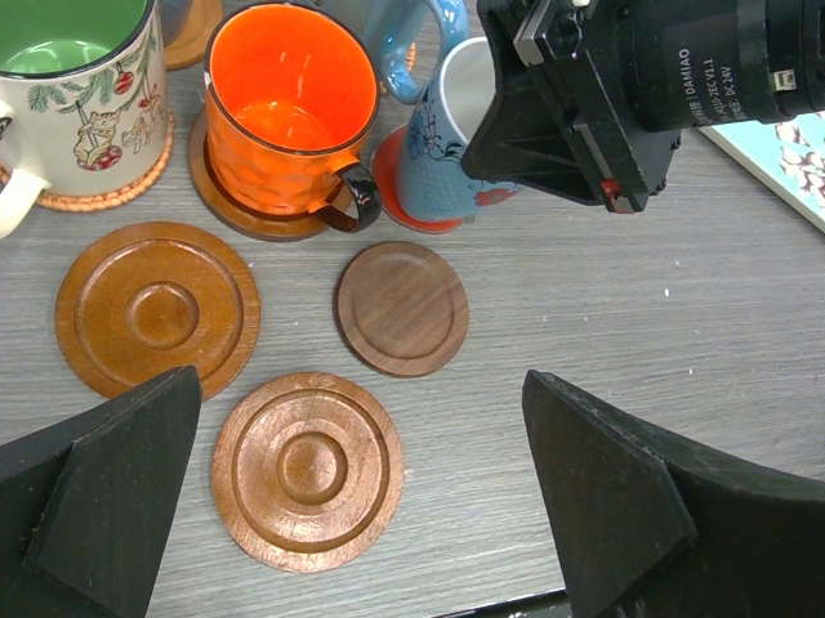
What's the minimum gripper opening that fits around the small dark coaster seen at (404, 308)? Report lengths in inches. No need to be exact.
4 inches
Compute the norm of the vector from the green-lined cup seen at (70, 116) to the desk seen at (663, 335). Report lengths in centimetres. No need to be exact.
41 centimetres
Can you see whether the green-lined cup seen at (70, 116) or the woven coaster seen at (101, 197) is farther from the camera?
the woven coaster
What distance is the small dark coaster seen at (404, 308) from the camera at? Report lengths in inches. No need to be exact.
14 inches
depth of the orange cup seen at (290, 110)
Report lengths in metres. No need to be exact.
0.35 metres
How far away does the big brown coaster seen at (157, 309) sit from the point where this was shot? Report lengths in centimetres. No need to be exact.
32 centimetres
